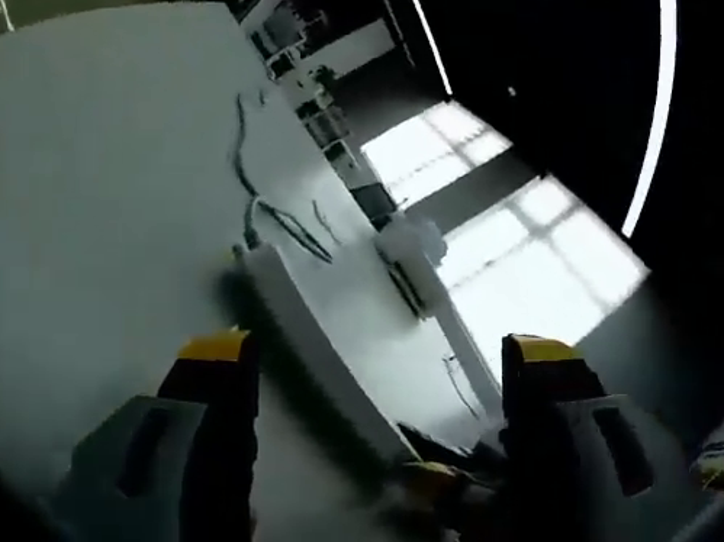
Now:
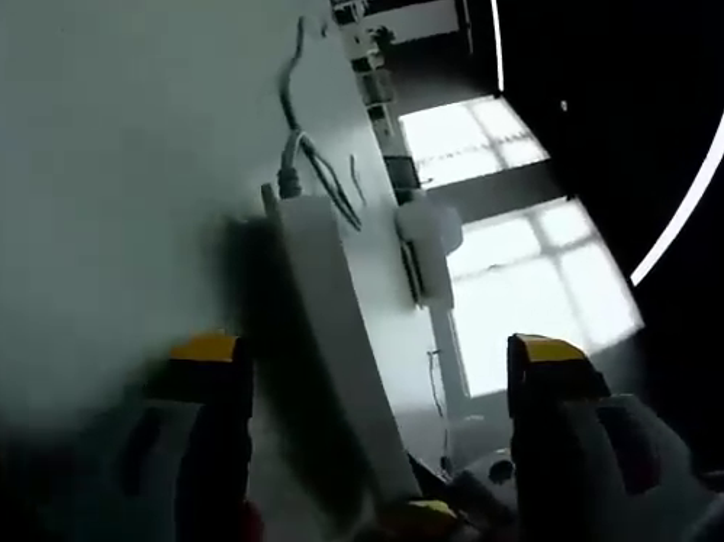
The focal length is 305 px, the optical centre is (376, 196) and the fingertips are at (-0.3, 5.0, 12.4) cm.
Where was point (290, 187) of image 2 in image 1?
[255, 243]
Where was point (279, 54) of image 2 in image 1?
[225, 132]
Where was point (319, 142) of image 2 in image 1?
[277, 199]
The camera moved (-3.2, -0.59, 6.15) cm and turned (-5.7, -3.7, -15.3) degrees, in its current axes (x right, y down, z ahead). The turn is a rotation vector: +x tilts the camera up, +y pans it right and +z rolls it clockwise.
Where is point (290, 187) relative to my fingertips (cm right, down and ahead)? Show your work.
Match in image 1: (255, 243)
Lens distortion: too large to triangulate
Depth ≈ 14.7 cm
Right of the camera = (x - centre x) · depth / focal length = (290 - 376) · 14.7 / 305 = -4.1 cm
Down from the camera = (y - centre y) · depth / focal length = (187 - 196) · 14.7 / 305 = -0.4 cm
From the fingertips = (right, down, depth) - fingertips = (-4.1, -0.4, 14.7) - (-0.3, 5.0, 12.4) = (-3.8, -5.4, 2.3) cm
Between the fingers? no
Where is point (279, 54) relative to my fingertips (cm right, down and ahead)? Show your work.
Match in image 1: (225, 132)
Lens distortion: too large to triangulate
Depth ≈ 26.2 cm
Right of the camera ≈ -9.4 cm
Down from the camera ≈ -13.8 cm
From the fingertips = (right, down, depth) - fingertips = (-9.4, -13.8, 26.2) - (-0.3, 5.0, 12.4) = (-9.1, -18.8, 13.8) cm
Between the fingers? no
